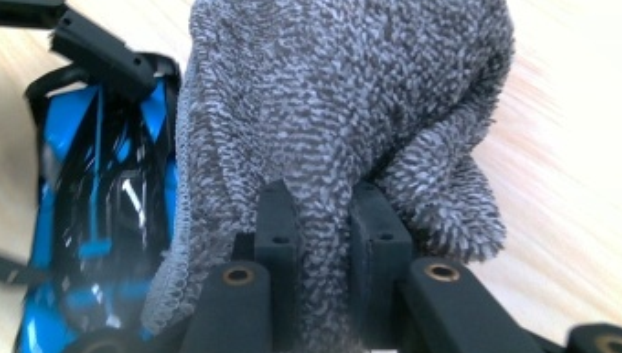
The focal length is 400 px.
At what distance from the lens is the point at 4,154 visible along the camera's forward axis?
188 millimetres

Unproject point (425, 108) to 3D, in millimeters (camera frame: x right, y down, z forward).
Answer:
(25, -15, 88)

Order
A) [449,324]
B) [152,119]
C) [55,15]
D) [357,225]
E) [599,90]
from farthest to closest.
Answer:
[599,90] → [152,119] → [55,15] → [357,225] → [449,324]

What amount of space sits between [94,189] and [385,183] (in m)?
0.12

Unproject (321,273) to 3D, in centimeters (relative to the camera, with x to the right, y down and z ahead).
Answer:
(0.2, 2.0, 8.2)

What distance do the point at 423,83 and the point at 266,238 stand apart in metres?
0.05

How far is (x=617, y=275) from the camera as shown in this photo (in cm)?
16.4

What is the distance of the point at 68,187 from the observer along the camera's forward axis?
0.15m

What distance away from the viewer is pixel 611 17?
0.716 ft

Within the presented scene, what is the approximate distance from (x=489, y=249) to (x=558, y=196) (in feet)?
0.36

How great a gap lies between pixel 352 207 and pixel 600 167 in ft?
0.51

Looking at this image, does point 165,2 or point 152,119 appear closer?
point 152,119

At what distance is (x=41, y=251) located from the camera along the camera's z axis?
0.14m

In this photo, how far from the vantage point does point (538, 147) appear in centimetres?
18.8

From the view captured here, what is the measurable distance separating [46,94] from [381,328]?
0.559ft

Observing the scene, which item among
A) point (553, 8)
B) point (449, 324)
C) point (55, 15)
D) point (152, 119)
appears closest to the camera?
point (449, 324)

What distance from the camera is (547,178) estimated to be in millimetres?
181

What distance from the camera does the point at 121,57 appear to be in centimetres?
15.6

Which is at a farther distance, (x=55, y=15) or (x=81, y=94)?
(x=81, y=94)

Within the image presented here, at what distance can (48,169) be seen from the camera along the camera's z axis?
15.5cm

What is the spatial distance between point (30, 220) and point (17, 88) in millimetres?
81

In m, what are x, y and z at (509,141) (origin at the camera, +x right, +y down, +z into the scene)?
(0.090, -0.016, 0.189)

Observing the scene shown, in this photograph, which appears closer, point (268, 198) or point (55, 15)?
point (268, 198)
